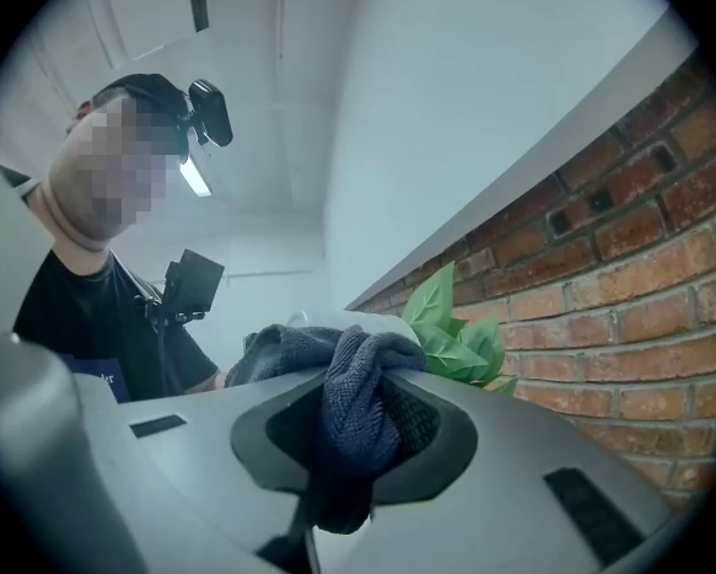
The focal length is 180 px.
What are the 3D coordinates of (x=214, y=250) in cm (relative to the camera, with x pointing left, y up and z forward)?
(222.9, 54.9, 242.4)

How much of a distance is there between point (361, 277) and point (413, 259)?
41.2 cm

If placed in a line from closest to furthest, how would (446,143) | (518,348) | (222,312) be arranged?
1. (446,143)
2. (518,348)
3. (222,312)

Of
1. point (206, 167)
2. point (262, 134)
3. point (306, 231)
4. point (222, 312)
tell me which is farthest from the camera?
point (306, 231)

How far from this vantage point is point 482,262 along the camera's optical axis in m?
0.386

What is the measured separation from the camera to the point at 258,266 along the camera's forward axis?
2513mm

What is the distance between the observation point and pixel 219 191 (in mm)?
2112

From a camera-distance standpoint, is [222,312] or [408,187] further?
[222,312]

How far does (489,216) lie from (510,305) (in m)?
0.185

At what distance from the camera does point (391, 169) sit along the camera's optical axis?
1.555 ft

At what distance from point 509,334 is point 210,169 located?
9.850 ft

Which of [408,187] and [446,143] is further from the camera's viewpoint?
[408,187]

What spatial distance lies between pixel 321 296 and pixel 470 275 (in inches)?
91.62

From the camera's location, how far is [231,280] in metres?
2.393

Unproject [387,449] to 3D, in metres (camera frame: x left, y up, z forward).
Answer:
(-0.015, -0.082, 0.077)

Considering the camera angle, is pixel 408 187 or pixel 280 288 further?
pixel 280 288

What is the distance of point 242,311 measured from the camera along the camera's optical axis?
2.337m

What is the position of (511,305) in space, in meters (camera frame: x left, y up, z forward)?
(-0.314, -0.041, 0.319)

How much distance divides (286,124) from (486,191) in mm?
2071

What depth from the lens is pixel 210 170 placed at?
1.720 m

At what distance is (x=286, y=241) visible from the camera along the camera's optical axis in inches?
105.10

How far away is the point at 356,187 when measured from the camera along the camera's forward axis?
2.715 ft

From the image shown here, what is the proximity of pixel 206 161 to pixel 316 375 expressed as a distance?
280.6cm
